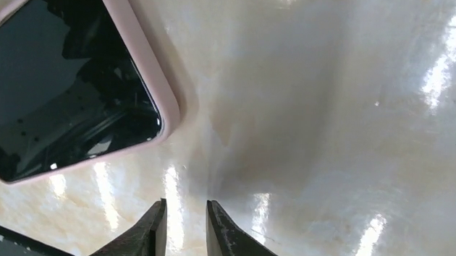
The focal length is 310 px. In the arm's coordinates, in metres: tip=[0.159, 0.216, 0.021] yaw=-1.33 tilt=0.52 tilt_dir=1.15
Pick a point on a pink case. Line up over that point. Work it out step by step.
Pink case: at (134, 47)
Going straight down, the gripper lands at: (196, 193)
Gap right in the picture ≈ -0.019 m
Gap up in the picture ≈ 0.072 m
Picture right, in the arm's axes = (cos(yaw), sin(yaw)) = (cos(-1.33), sin(-1.33)) = (0.238, -0.971)
Picture up, in the arm's axes = (-sin(yaw), cos(yaw)) = (0.971, 0.238)
Move = gap right * picture right + gap up * picture up = -0.019 * (0.238, -0.971) + 0.072 * (0.971, 0.238) = (0.065, 0.036) m
Goal = tip + move = (0.159, 0.216) + (0.065, 0.036) = (0.224, 0.252) m
Distance to move = sqrt(0.065^2 + 0.036^2) = 0.074 m
Lined up to begin with (within 0.02 m)? 0.074 >= 0.02, so no
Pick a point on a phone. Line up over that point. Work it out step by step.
Phone: at (74, 105)
Going straight down, the gripper lands at: (196, 193)
Gap right in the picture ≈ -0.054 m
Gap up in the picture ≈ 0.043 m
Picture right, in the arm's axes = (cos(yaw), sin(yaw)) = (cos(-1.33), sin(-1.33)) = (0.238, -0.971)
Picture up, in the arm's axes = (-sin(yaw), cos(yaw)) = (0.971, 0.238)
Move = gap right * picture right + gap up * picture up = -0.054 * (0.238, -0.971) + 0.043 * (0.971, 0.238) = (0.029, 0.063) m
Goal = tip + move = (0.159, 0.216) + (0.029, 0.063) = (0.188, 0.279) m
Distance to move = sqrt(0.029^2 + 0.063^2) = 0.069 m
Lined up to begin with (within 0.02 m)? 0.069 >= 0.02, so no
